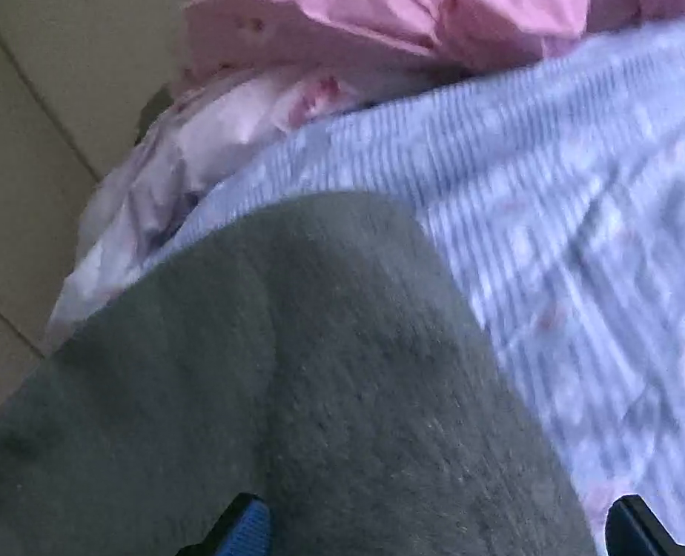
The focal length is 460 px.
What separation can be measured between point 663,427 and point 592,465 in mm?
27

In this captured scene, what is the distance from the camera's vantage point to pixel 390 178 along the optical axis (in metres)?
0.30

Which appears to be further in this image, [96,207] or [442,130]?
[96,207]

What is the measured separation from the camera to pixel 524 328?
0.18m

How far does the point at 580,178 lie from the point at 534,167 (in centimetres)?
3.1

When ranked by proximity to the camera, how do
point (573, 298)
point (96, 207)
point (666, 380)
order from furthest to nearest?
point (96, 207), point (573, 298), point (666, 380)

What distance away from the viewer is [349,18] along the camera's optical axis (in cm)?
43.4

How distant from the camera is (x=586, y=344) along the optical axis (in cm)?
15.4

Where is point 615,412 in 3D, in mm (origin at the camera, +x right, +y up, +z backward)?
(89, -42, -127)

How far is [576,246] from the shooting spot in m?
0.20

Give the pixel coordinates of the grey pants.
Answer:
(313, 434)

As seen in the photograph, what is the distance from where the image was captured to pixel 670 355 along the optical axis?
0.424 ft

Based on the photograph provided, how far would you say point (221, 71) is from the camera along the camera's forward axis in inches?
22.86

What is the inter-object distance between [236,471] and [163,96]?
1.88 metres

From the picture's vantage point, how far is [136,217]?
24.27 inches

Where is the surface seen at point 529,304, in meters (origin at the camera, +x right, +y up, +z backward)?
(0.080, -0.010, -0.187)

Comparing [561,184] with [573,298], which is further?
[561,184]

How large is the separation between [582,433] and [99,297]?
68.9 centimetres
